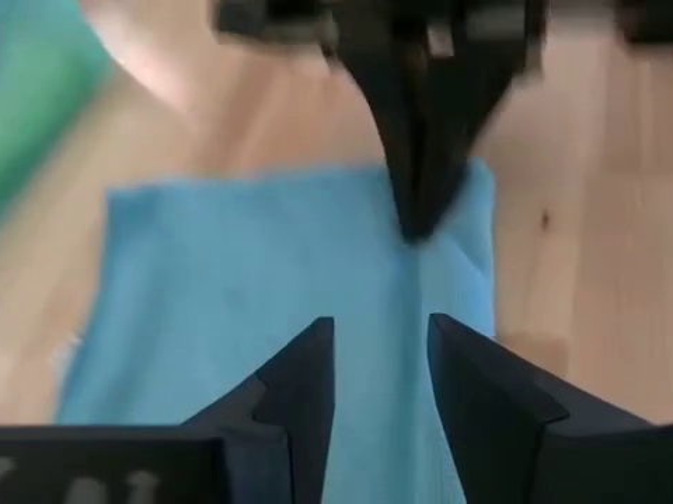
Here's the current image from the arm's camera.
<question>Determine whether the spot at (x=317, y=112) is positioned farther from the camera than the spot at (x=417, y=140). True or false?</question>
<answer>true</answer>
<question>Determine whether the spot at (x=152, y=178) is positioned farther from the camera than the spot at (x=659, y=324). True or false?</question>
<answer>true</answer>
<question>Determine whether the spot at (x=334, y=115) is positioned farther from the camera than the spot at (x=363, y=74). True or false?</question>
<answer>true</answer>
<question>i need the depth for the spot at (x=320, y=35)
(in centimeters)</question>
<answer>17.8</answer>
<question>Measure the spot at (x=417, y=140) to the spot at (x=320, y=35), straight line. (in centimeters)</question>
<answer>5.7</answer>
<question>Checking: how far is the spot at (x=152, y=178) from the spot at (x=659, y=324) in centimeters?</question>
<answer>27.0</answer>
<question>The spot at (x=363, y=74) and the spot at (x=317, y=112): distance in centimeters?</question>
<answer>10.1</answer>
